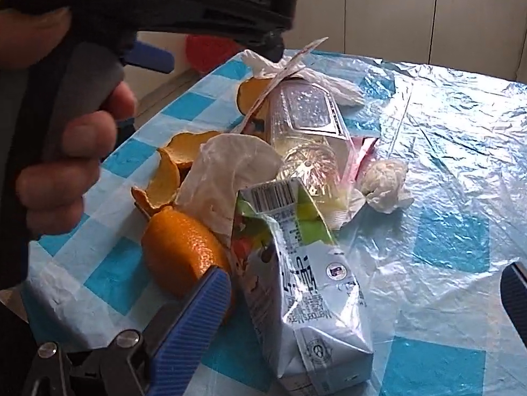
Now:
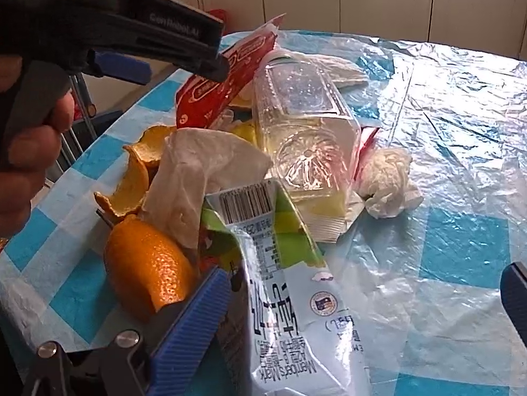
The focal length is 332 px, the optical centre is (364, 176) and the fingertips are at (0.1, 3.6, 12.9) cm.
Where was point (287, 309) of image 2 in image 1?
[308, 274]
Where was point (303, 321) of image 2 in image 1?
[320, 283]
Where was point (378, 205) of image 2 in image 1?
[377, 198]
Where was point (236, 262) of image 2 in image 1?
[267, 240]
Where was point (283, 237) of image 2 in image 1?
[303, 223]
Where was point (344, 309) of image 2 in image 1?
[352, 276]
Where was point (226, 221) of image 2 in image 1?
[257, 209]
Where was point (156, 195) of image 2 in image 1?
[189, 190]
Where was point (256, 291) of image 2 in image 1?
[284, 260]
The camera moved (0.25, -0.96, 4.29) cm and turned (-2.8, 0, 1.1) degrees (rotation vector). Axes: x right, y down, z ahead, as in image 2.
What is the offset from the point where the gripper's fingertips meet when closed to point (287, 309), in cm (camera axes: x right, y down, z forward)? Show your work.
Match in image 1: (308, 274)
Lens distortion: too large to triangulate
Depth by eye: about 11.8 cm
Right of the camera: about -3.0 cm
Down from the camera: about 5.1 cm
From the fingertips = (right, down, depth) - fingertips = (-3.0, 5.1, 11.8) - (0.1, 3.6, 12.9) = (-3.1, 1.5, -1.1) cm
If I closed now, would that point be between the fingertips? maybe
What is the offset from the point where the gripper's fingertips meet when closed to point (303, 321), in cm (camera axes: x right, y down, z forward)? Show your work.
Match in image 1: (320, 283)
Lens distortion: too large to triangulate
Depth by eye: about 11.5 cm
Right of the camera: about -2.3 cm
Down from the camera: about 5.5 cm
From the fingertips = (right, down, depth) - fingertips = (-2.3, 5.5, 11.5) - (0.1, 3.6, 12.9) = (-2.4, 1.9, -1.4) cm
If I closed now, would that point be between the fingertips? maybe
